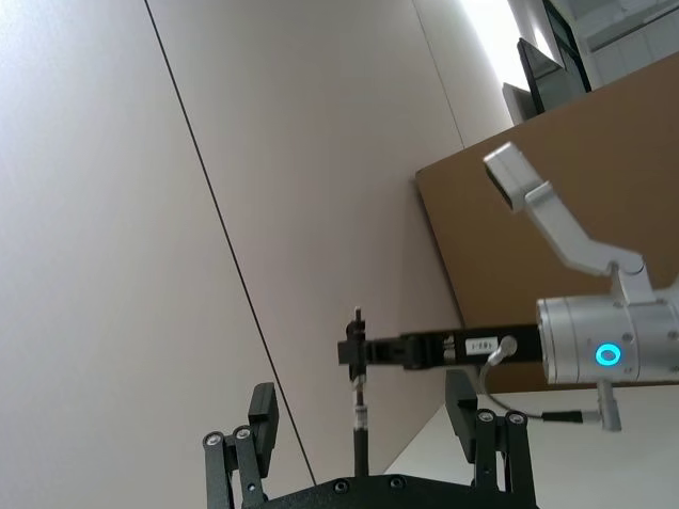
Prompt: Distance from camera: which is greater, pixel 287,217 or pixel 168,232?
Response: Pixel 287,217 is deeper.

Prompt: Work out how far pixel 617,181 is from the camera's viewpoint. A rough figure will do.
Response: Close to 807 mm.

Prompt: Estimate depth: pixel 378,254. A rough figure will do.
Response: Its depth is about 908 mm.

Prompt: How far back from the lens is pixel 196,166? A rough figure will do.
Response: Roughly 624 mm from the viewpoint.

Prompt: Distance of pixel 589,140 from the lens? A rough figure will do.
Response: Estimated at 823 mm.

